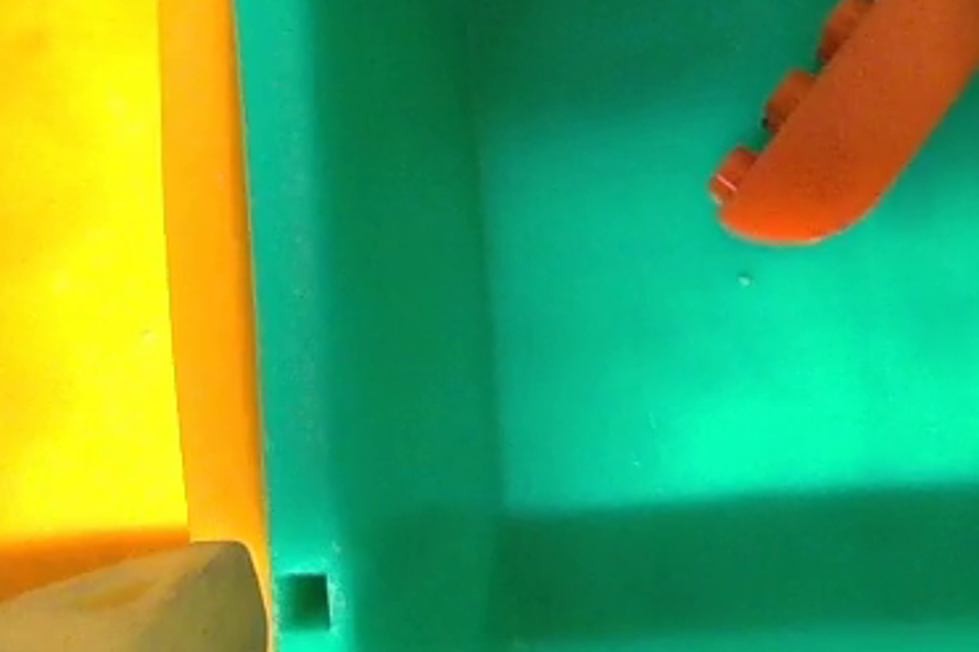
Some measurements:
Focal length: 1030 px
(1) Would you be wrong to say the curved red-orange brick at 872,83 is in neither the centre nor the left of the picture?
Solution: no
(2) Someone facing the camera is told to glance toward the curved red-orange brick at 872,83. With 12 o'clock straight ahead, should they glance nearer 3 o'clock or 9 o'clock?
Solution: 9 o'clock
